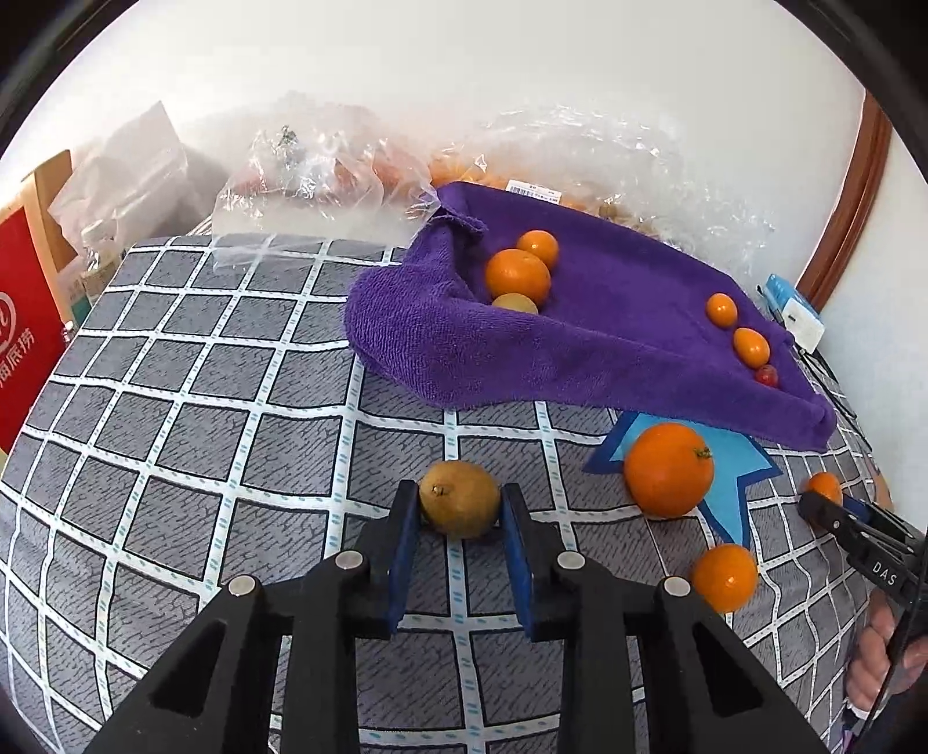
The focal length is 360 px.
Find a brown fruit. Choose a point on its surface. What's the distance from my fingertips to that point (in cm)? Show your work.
Where the fingertips would meet: pixel (458, 495), depth ≈ 13.1 cm
Brown fruit: pixel (459, 499), depth ≈ 10.6 cm
Forward = object depth - fingertip depth = 10.6 - 13.1 = -2.5 cm
Right of the fingertips ≈ 0.0 cm
Down from the fingertips ≈ -0.5 cm
Total distance = sqrt(forward^2 + right^2 + down^2) = sqrt((-2.5)^2 + 0.0^2 + (-0.5)^2) = 2.5 cm
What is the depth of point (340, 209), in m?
0.226
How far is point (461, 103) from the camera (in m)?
0.319
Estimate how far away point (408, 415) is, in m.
0.145
